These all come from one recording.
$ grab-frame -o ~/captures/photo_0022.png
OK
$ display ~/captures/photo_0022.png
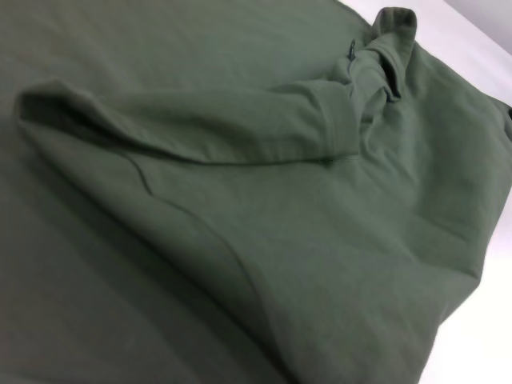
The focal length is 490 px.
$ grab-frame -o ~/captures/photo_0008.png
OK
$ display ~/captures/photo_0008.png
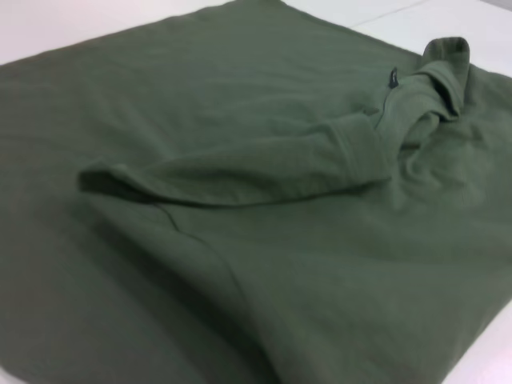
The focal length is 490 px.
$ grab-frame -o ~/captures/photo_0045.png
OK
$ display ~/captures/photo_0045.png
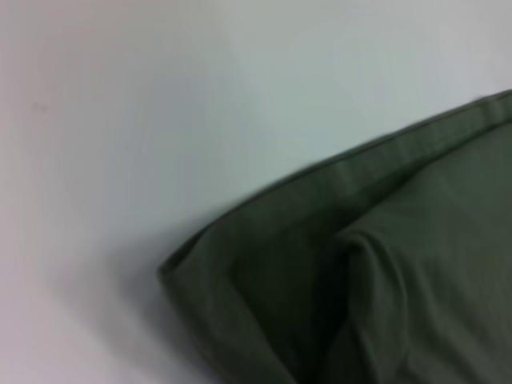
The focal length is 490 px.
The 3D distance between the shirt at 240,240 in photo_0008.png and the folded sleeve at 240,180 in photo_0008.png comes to 0.056 m.
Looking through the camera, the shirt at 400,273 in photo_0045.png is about 0.211 m away.
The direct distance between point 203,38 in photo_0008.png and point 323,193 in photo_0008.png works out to 0.267 m.
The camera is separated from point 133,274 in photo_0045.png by 0.180 m.
